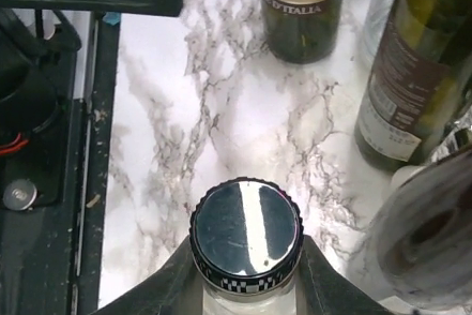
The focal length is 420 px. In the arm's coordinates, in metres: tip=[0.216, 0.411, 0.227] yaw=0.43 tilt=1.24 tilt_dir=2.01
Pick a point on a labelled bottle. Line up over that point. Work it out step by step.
Labelled bottle: at (245, 224)
Going straight down, the gripper lands at: (255, 245)
Error right in the picture ≈ -0.002 m
Error up in the picture ≈ -0.001 m
Picture right, in the arm's axes = (cos(yaw), sin(yaw)) = (cos(0.43), sin(0.43)) = (0.909, 0.417)
Picture up, in the arm's axes = (-sin(yaw), cos(yaw)) = (-0.417, 0.909)
Move = error right × picture right + error up × picture up = -0.002 × (0.909, 0.417) + (-0.001) × (-0.417, 0.909) = (-0.001, -0.002) m
Target = tip + move = (0.216, 0.411) + (-0.001, -0.002) = (0.215, 0.409) m
Length of the move = √((-0.001)² + (-0.002)²) = 0.002 m
Lined up to begin with (within 0.02 m)? 0.002 < 0.02, so yes
